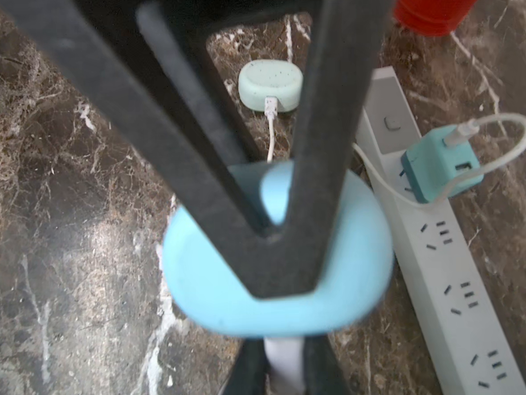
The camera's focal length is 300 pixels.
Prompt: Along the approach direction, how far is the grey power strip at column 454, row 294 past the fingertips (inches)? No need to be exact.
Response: Roughly 4 inches ahead of the tips.

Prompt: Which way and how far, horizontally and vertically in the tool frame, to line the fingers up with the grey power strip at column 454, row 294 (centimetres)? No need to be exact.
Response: The gripper should go 12 centimetres right and 8 centimetres down.

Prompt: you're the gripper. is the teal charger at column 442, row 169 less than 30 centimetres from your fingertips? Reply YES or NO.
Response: YES

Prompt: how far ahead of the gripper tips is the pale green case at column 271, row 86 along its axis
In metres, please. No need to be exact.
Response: About 0.19 metres.

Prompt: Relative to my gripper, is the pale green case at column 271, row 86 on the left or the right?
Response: Should be left.

